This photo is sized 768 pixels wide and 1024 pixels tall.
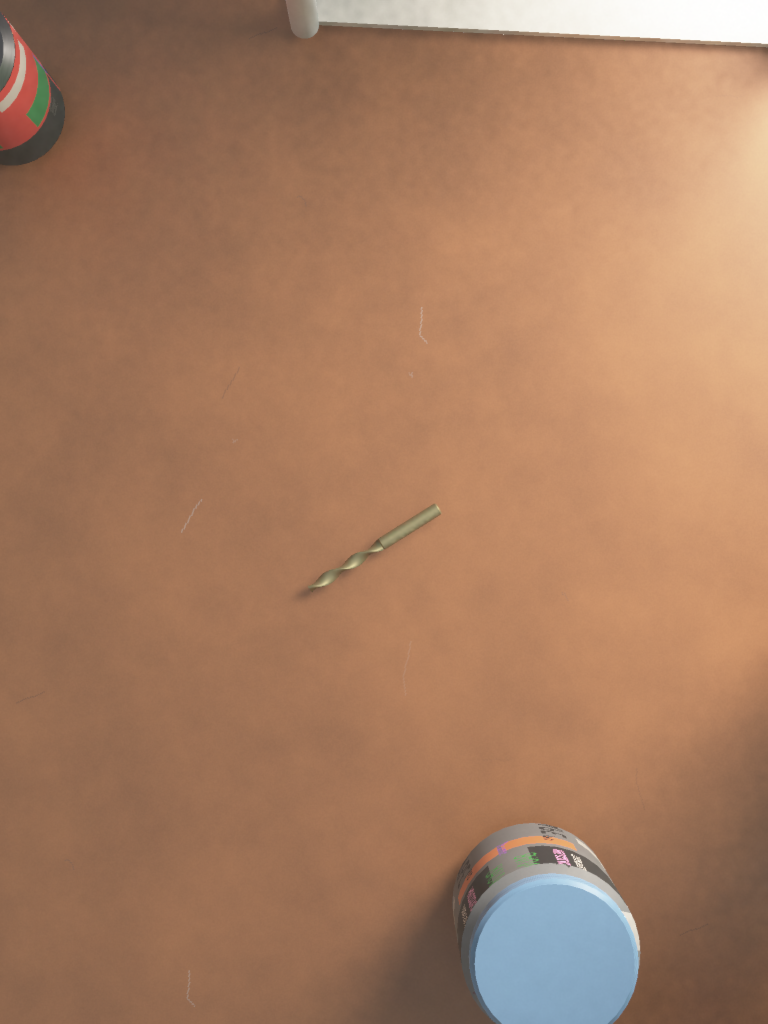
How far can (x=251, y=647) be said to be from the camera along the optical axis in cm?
93.4

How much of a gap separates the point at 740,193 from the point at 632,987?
1.290 ft

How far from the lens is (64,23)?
3.059ft

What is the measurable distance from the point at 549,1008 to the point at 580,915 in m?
0.042

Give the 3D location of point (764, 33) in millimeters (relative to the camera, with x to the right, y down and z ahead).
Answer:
(189, -238, 925)

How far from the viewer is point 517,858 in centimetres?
84.7

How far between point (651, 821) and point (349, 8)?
433 millimetres

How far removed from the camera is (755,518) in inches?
36.75

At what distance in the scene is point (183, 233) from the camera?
3.060 feet

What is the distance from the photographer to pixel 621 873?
934mm

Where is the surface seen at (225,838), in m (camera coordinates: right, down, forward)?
(-0.079, 0.164, 0.934)

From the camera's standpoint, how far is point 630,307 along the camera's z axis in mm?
933

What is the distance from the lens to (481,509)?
3.062 ft

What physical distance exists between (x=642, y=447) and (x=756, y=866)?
0.715 feet

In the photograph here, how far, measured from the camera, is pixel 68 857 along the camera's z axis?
93.4cm

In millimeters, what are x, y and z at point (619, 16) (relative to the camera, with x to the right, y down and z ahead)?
(117, -246, 925)

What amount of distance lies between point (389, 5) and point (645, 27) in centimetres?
12.8

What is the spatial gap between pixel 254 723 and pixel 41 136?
306 millimetres
